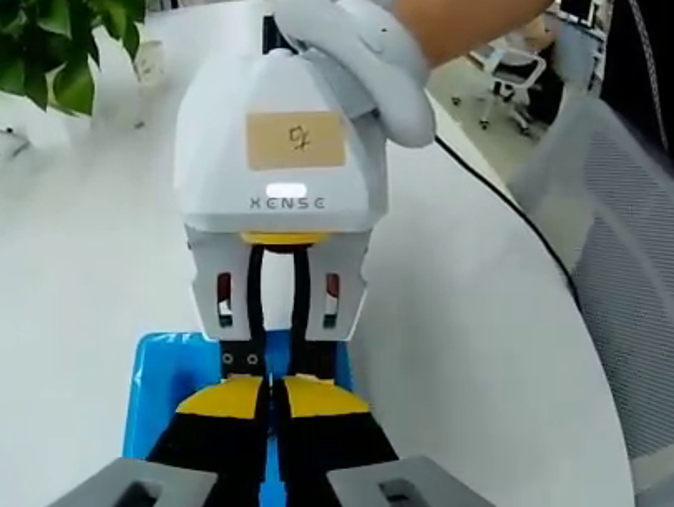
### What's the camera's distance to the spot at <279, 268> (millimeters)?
296 mm.

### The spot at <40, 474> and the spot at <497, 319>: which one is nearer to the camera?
The spot at <40, 474>.

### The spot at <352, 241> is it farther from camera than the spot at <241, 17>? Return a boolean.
False

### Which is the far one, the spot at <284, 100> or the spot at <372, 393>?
The spot at <372, 393>.

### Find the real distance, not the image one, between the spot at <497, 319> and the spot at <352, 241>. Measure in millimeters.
189 mm.

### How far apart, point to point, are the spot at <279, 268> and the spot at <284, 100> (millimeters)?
217 mm.

